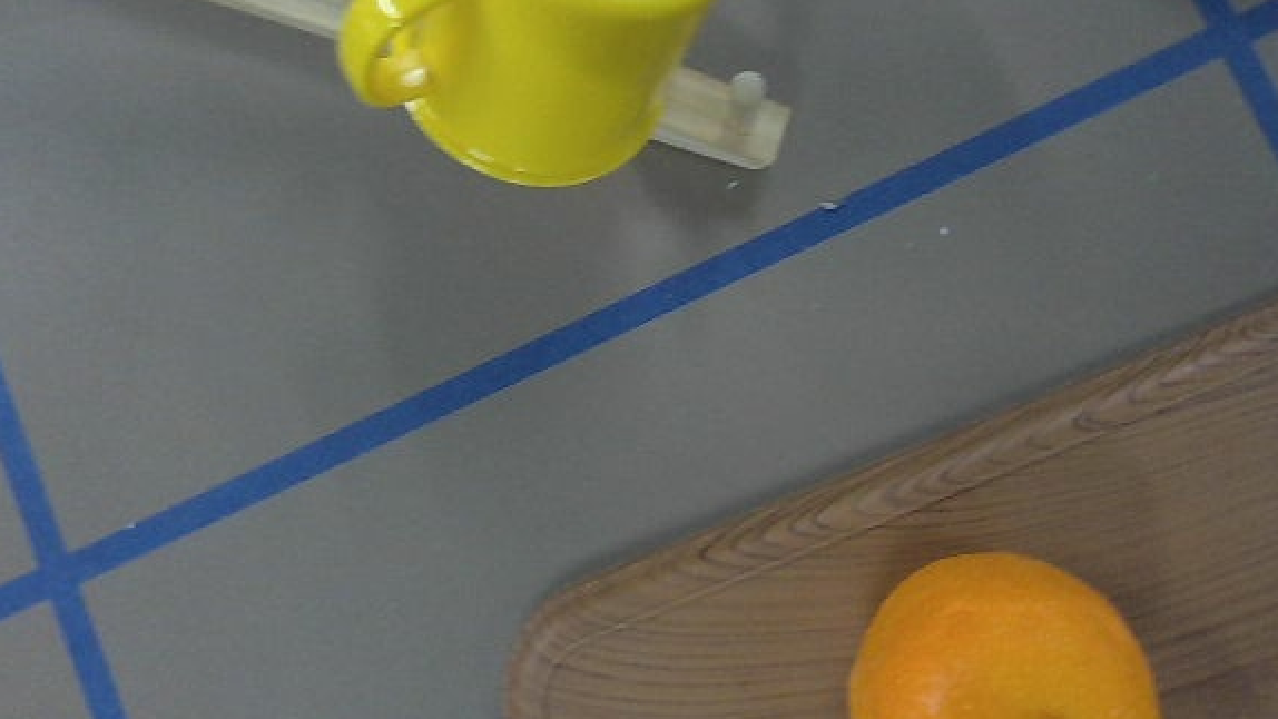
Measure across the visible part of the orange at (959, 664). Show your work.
Physical span ≈ 7.0 cm
Edge pixels: (856, 664), (1147, 664)
Span in the image = 1147 − 856 = 291 px
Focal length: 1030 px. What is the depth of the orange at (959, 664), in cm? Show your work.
Distance = focal length × physical span ÷ span in the image = 1030 × 7.0 ÷ 291 = 24.8 cm
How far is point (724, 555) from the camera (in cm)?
30.3
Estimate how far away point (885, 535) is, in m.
0.301
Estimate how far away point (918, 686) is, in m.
0.250
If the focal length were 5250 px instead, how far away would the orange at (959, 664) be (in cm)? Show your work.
Distance = focal length × physical span ÷ span in the image = 5250 × 7.0 ÷ 291 = 126.3 cm
